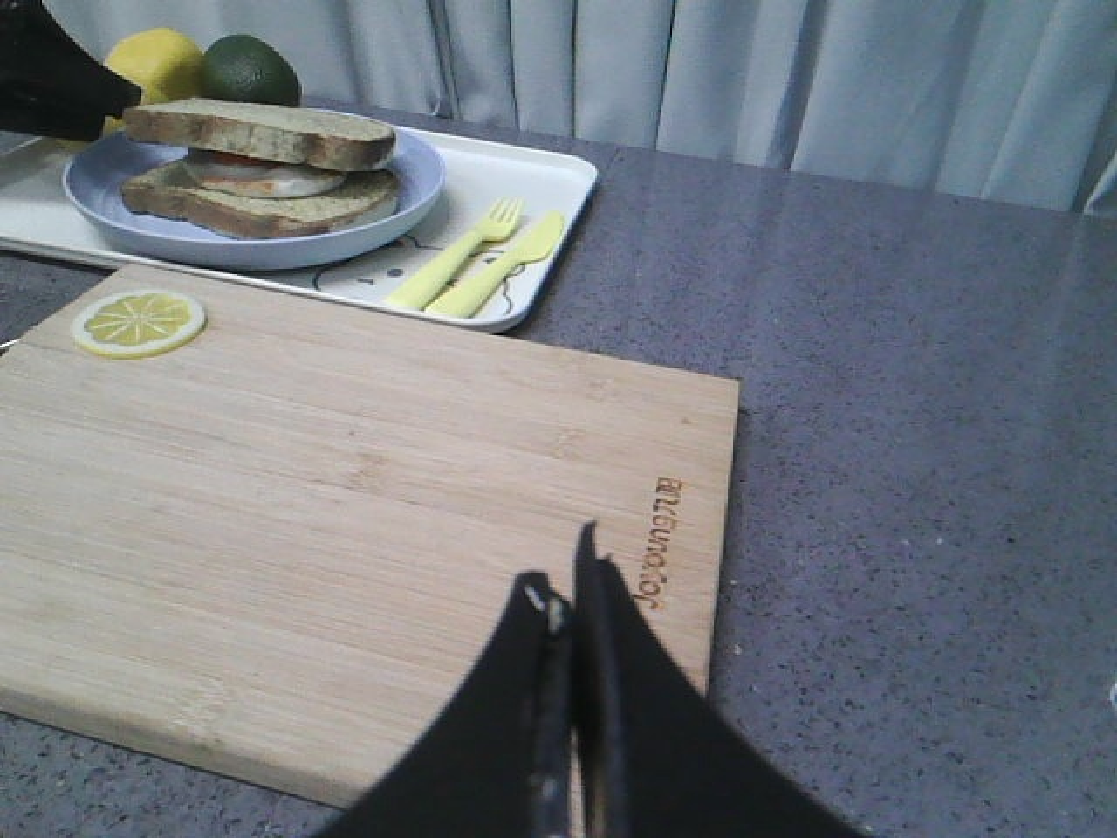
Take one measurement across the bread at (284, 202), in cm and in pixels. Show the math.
Real size ≈ 16.0 cm
Endpoints: (122, 196), (394, 207)
Size in the image = √((394 - 122)² + (207 - 196)²) = 272 px
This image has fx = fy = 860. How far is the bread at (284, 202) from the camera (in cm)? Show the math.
Depth = focal length × real size / size in the image = 860 × 16.0 / 272 = 50.6 cm
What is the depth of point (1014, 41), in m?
0.625
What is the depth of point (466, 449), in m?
0.358
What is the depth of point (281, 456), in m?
0.347
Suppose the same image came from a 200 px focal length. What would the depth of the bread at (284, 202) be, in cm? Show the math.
Depth = focal length × real size / size in the image = 200 × 16.0 / 272 = 11.8 cm
